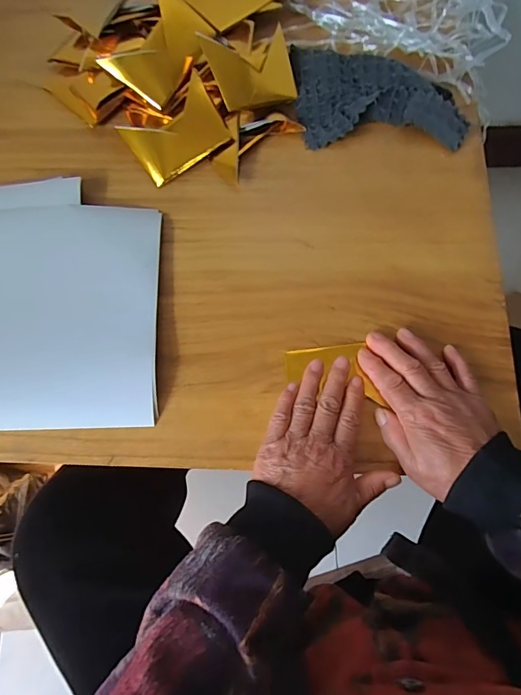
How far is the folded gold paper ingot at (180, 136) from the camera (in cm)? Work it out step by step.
Endpoints: (136, 158), (213, 104)
True span ≈ 9.7 cm
Span in pixels = √((213 - 136)² + (158 - 104)²) = 94 px
Focal length ≈ 420 px
Distance from the camera = focal length × true span / span in pixels = 420 × 9.7 / 94 = 43.3 cm
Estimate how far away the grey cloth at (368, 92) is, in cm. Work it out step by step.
Endpoints: (297, 117), (466, 120)
True span ≈ 18.2 cm
Span in pixels = √((466 - 297)² + (120 - 117)²) = 169 px
Distance from the camera = focal length × true span / span in pixels = 420 × 18.2 / 169 = 45.2 cm
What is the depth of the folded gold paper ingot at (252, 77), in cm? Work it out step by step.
Endpoints: (211, 73), (288, 56)
True span ≈ 8.1 cm
Span in pixels = √((288 - 211)² + (73 - 56)²) = 79 px
Distance from the camera = focal length × true span / span in pixels = 420 × 8.1 / 79 = 43.1 cm
